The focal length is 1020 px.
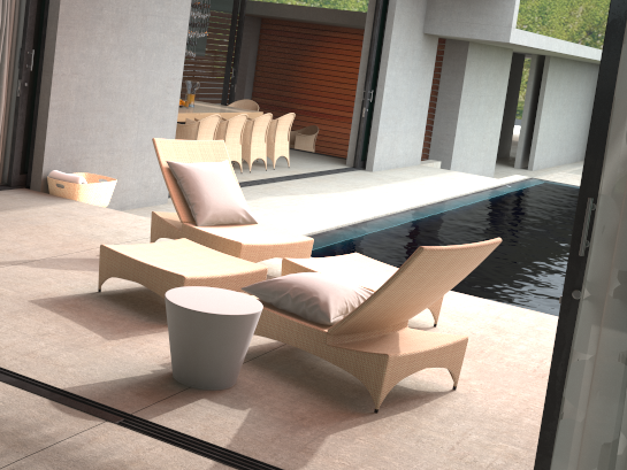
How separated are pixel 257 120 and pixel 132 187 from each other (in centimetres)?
407

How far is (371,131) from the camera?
54.4 ft

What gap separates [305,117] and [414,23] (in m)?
5.38

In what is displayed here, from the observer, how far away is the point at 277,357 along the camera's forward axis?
215 inches

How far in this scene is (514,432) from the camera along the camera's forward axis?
4.93 meters

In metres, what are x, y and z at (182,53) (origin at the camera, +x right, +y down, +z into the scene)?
(-1.42, -1.97, 10.84)

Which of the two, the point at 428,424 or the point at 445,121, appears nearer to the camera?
the point at 428,424

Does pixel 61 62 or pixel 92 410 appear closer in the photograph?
pixel 92 410

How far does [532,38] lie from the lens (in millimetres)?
18163

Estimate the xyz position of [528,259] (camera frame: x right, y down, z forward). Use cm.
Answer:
(224, 24, 1101)

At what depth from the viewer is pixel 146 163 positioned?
10664 mm

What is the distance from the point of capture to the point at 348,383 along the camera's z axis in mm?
5246

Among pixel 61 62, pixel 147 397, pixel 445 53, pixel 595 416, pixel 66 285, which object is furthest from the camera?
pixel 445 53

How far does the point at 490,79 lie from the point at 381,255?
41.3 ft

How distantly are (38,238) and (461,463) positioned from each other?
402 cm

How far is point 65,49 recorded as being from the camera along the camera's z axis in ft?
29.7

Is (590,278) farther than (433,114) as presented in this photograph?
No

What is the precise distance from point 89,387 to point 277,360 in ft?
3.80

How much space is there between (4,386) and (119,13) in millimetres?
5984

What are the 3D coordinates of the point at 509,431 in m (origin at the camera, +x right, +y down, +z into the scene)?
(0.90, 0.90, 4.93)

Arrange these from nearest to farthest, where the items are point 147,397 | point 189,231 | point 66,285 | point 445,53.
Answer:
point 147,397 → point 66,285 → point 189,231 → point 445,53

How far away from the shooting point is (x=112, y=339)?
210 inches

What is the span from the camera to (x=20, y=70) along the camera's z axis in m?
8.91
